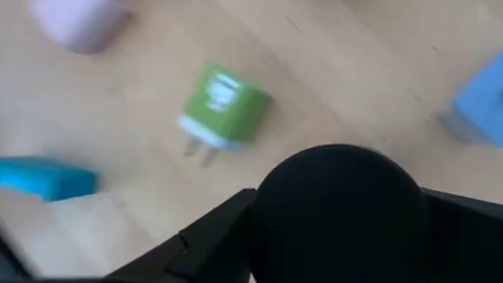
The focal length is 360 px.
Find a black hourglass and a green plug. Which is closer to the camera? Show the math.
Black hourglass: at (338, 236), depth ≈ 8.0 cm
Green plug: at (221, 110), depth ≈ 18.6 cm
Compare the depths: 8.0 < 18.6
Closer: black hourglass
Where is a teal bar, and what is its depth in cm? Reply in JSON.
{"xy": [33, 178], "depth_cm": 21.0}
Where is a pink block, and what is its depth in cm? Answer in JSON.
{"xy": [81, 6], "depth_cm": 21.3}
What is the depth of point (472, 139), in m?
0.187
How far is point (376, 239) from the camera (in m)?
0.079
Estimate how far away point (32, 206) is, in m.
0.259
